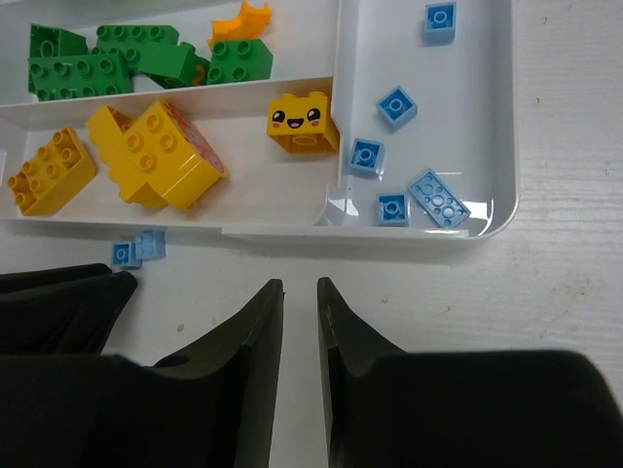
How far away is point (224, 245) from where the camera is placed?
0.782 ft

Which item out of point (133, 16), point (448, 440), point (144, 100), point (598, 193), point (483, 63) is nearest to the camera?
point (448, 440)

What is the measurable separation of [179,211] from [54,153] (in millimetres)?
100

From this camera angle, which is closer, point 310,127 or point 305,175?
point 310,127

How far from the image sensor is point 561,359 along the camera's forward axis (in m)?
0.03

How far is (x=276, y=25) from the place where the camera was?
0.788ft

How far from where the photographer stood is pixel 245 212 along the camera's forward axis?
23.3 centimetres

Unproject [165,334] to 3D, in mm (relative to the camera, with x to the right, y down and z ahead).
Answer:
(-94, 62, 243)

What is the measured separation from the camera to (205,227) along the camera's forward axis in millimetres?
207

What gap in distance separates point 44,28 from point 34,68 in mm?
33

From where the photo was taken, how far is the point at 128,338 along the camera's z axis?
251mm

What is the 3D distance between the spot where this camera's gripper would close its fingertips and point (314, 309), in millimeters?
71

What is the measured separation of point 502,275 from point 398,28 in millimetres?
148

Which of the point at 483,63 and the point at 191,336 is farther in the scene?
the point at 191,336

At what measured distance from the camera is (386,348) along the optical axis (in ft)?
0.27

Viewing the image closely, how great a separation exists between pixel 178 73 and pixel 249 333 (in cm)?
18.4

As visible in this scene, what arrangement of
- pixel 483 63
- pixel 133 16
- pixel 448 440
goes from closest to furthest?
pixel 448 440
pixel 483 63
pixel 133 16

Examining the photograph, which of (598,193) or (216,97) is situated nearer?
(598,193)

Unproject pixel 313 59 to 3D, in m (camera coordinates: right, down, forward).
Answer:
(0.000, -0.106, 0.230)

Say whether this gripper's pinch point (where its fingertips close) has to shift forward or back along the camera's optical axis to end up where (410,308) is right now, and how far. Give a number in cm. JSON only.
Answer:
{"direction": "forward", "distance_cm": 5.3}

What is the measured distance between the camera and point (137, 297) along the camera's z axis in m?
0.25

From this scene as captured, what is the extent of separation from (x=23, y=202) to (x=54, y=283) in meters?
0.08

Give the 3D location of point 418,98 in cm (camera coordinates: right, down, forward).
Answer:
(5.8, -7.6, 21.1)

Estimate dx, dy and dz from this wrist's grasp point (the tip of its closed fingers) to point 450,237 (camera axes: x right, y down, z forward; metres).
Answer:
(0.066, -0.019, 0.021)

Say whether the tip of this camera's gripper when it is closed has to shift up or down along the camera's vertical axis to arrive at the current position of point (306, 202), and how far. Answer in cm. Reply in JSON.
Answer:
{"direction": "up", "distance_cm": 3.9}

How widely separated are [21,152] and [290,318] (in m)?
0.25

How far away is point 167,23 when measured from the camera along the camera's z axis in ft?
0.88
